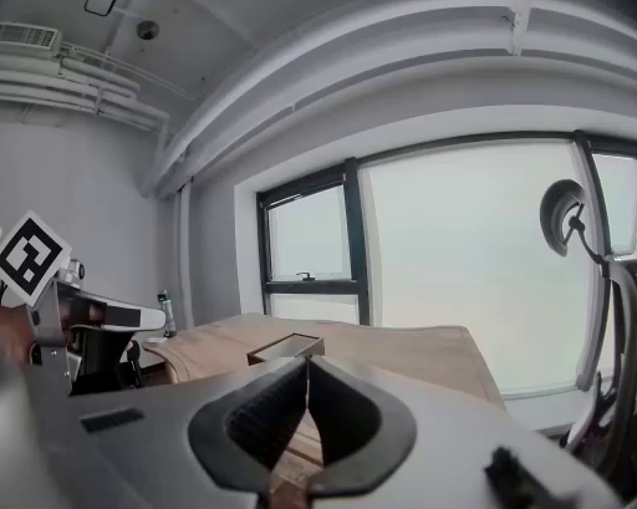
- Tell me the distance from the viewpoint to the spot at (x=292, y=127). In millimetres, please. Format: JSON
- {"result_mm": 1200}
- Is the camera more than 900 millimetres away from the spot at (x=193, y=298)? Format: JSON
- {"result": true}
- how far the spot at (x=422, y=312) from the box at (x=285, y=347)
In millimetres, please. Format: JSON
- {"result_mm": 961}
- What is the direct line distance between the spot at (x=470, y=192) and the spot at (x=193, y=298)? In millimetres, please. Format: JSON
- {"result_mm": 2707}
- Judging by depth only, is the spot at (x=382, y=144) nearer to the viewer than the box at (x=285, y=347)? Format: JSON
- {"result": false}
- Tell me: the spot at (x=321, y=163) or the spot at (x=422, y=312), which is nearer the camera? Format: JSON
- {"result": "spot at (x=422, y=312)"}
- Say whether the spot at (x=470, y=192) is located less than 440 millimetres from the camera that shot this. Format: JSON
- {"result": false}
